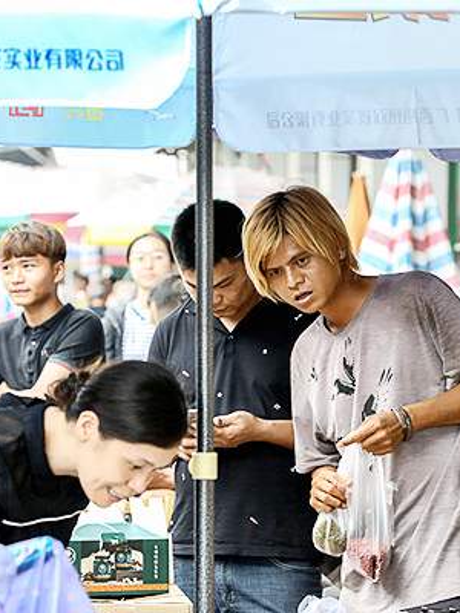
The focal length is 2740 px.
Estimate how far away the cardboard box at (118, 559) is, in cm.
738.1
